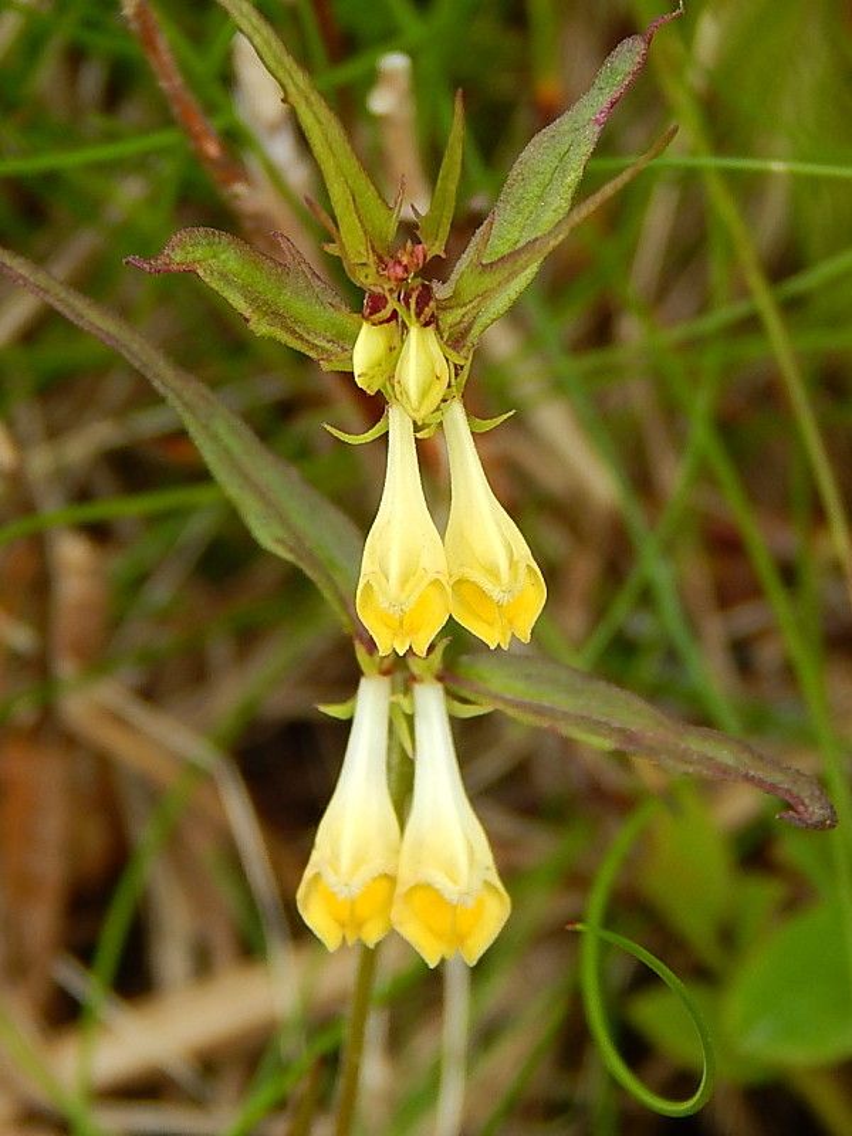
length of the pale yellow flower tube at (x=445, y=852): 1.5 centimetres
